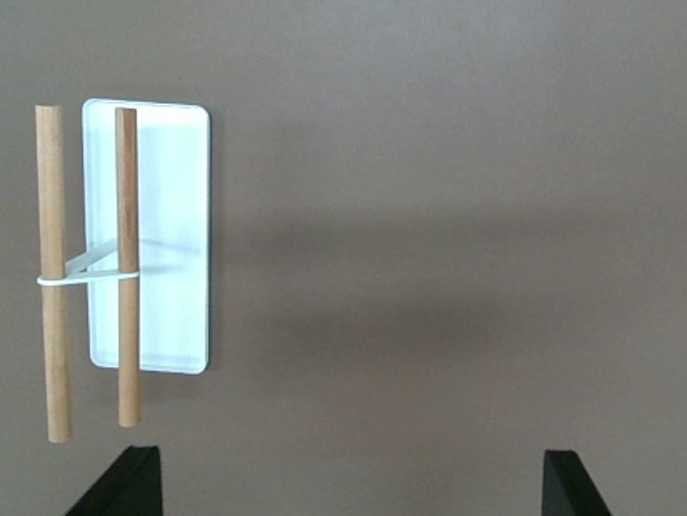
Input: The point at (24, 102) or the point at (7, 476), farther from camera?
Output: The point at (7, 476)
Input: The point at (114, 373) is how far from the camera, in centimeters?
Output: About 62.1cm
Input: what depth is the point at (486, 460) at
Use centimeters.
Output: About 60.9cm
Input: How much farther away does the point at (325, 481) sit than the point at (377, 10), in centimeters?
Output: About 11.2cm
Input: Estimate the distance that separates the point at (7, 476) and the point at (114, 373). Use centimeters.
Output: About 15.7cm
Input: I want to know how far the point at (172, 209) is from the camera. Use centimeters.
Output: About 57.3cm
